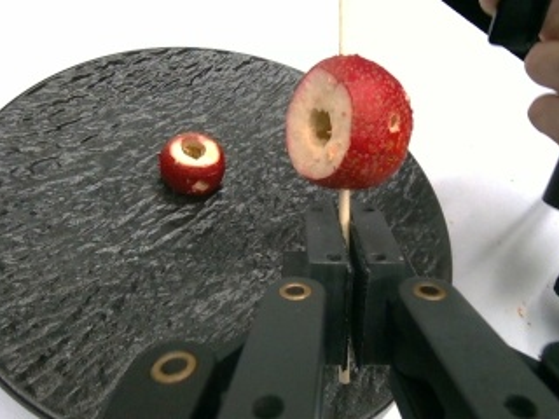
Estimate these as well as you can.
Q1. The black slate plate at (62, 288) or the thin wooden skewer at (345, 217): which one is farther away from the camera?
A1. the black slate plate

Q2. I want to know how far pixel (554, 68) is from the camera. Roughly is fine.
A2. 13 cm

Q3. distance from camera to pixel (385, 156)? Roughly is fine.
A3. 7 cm

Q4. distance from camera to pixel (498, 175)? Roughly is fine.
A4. 26 cm

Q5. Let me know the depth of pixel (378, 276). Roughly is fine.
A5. 7 cm

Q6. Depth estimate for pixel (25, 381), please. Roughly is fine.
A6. 11 cm

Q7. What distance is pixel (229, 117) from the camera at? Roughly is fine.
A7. 21 cm

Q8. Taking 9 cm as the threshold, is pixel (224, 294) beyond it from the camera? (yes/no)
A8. yes

